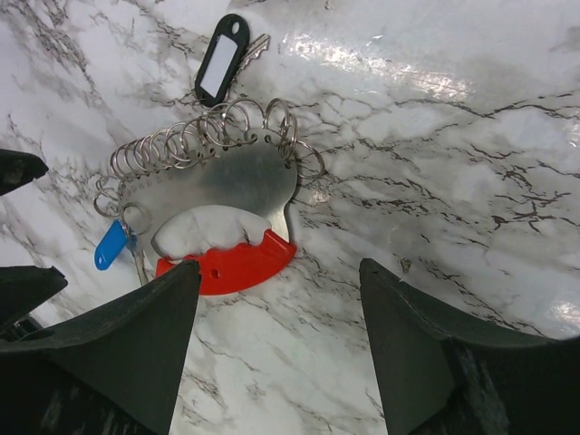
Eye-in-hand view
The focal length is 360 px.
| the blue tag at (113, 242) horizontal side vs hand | Left |
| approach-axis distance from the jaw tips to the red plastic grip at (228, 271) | 3.4 centimeters |
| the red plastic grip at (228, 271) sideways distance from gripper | 3.2 centimeters left |
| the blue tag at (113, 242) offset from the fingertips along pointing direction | 7.8 centimeters |
